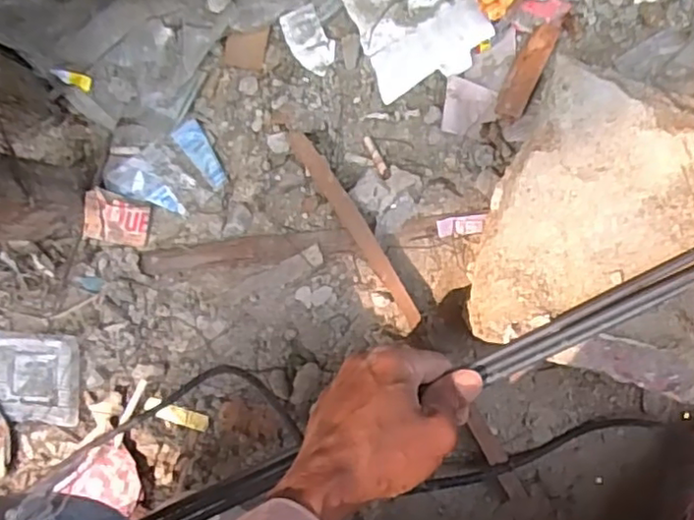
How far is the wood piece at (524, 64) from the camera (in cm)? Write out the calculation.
Endpoints: (553, 20), (505, 121)
True span: about 9.4 cm
Apparent span = sqrt((553 - 505)^2 + (121 - 20)^2) = 112 px
Focal length: about 640 px
Depth = focal length * true span / apparent span = 640 * 9.4 / 112 = 53.7 cm
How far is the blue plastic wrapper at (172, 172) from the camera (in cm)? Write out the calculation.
Endpoints: (102, 174), (226, 175)
True span: about 10.8 cm
Apparent span = sqrt((226 - 102)^2 + (175 - 174)^2) = 124 px
Depth = focal length * true span / apparent span = 640 * 10.8 / 124 = 55.7 cm
